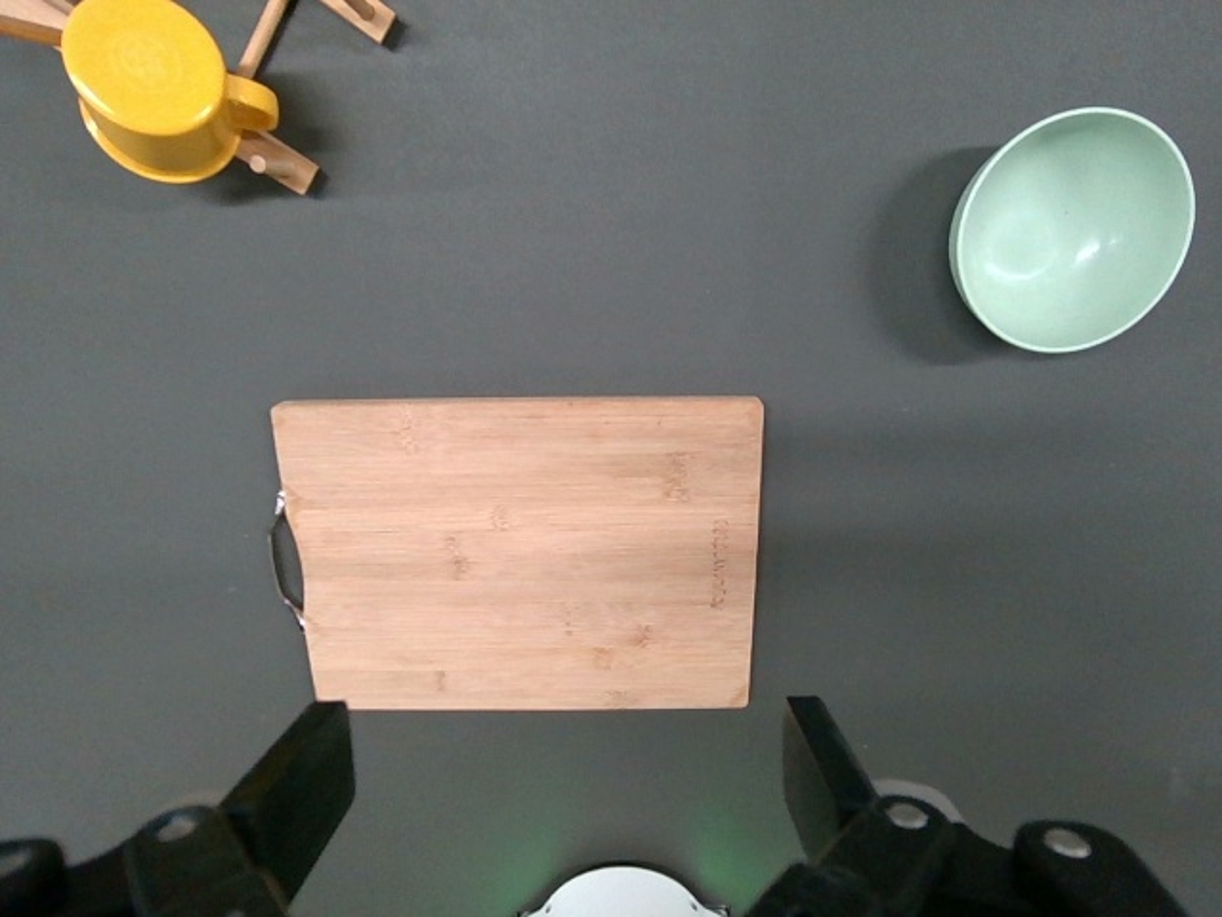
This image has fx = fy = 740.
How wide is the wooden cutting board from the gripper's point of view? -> ~32.3 cm
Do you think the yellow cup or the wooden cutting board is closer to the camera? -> The yellow cup
